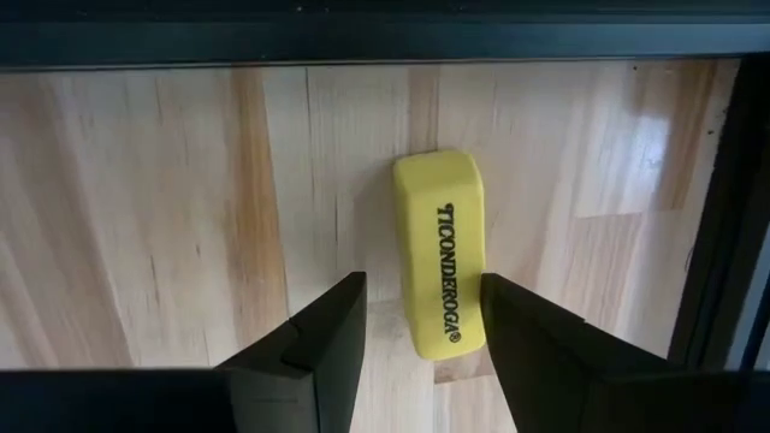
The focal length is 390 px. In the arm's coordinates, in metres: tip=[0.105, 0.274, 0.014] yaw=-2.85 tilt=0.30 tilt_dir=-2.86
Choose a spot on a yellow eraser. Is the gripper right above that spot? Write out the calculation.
Yellow eraser: at (439, 257)
Spot straight below the gripper: (424, 287)
Offset right in the image ≈ 0.004 m
Offset up in the image ≈ 0.009 m
Image right, in the arm's axes = (cos(yaw), sin(yaw)) = (cos(-2.85), sin(-2.85)) = (-0.958, -0.287)
Image up, in the arm's axes = (-sin(yaw), cos(yaw)) = (0.287, -0.958)
Move = offset right · image right + offset up · image up = 0.004 · (-0.958, -0.287) + 0.009 · (0.287, -0.958) = (-0.001, -0.010) m
New position = tip + move = (0.105, 0.274) + (-0.001, -0.010) = (0.104, 0.264) m
Distance to move = √((-0.001)² + (-0.010)²) = 0.010 m
Lined up (within 0.02 m)? 0.010 < 0.02, so yes
